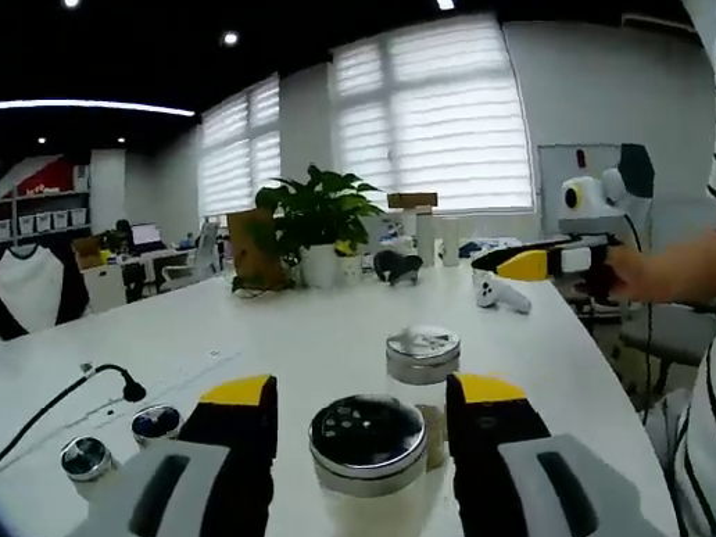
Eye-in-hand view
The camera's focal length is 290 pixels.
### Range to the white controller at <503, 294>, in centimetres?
Estimated at 54.9 centimetres.

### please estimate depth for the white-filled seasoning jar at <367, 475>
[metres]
0.095 metres or so.

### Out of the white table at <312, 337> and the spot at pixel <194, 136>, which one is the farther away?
That would be the spot at pixel <194, 136>.

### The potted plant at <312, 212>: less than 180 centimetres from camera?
yes

